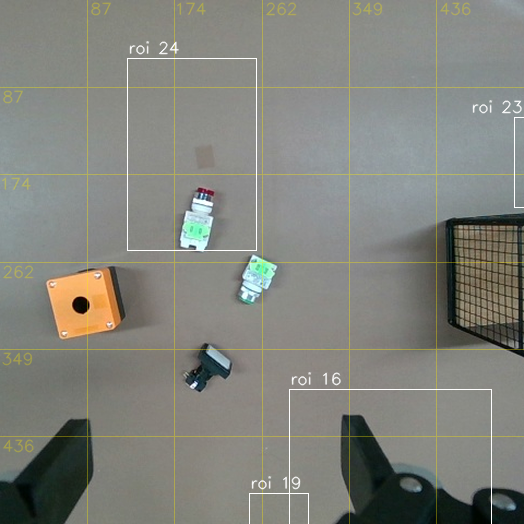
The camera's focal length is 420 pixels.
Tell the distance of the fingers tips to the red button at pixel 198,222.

0.420 m

